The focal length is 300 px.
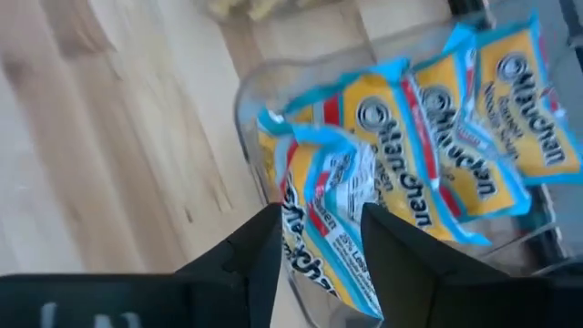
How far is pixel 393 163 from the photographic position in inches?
7.34

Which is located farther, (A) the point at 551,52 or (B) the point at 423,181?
(A) the point at 551,52

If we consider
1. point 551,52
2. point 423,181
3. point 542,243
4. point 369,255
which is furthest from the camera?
point 542,243

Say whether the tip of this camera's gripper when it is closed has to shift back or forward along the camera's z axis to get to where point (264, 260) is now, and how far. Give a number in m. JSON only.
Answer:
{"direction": "back", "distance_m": 0.037}

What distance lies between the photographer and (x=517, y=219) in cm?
30.4

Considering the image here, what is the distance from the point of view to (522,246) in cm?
30.9

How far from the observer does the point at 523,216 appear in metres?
0.30

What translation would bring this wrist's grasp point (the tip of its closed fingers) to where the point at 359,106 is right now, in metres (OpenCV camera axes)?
(0.031, -0.057, 0.081)

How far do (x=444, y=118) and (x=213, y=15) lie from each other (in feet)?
0.70

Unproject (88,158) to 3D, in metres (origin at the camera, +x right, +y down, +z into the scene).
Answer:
(-0.173, -0.006, 0.245)

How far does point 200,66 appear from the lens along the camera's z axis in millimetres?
261

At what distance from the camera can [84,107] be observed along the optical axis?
9.63 inches

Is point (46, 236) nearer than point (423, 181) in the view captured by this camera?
No

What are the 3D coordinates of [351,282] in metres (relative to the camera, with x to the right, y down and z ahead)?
(0.030, 0.064, 0.160)

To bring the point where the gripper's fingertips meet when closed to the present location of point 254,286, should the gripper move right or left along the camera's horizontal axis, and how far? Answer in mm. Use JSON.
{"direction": "left", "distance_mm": 20}

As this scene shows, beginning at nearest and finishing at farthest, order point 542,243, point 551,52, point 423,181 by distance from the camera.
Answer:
1. point 423,181
2. point 551,52
3. point 542,243

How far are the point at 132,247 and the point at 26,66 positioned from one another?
0.562ft

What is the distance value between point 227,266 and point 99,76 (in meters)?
0.26

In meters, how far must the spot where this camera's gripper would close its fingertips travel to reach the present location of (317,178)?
0.04

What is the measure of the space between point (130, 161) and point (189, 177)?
5.1cm

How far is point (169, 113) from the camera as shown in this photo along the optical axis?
10.08 inches

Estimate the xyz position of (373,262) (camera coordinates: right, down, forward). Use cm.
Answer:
(2.4, 3.0, 9.1)

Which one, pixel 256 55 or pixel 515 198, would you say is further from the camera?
pixel 256 55

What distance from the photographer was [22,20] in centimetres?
23.7

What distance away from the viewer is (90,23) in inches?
9.67

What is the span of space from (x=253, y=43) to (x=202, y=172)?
126 mm
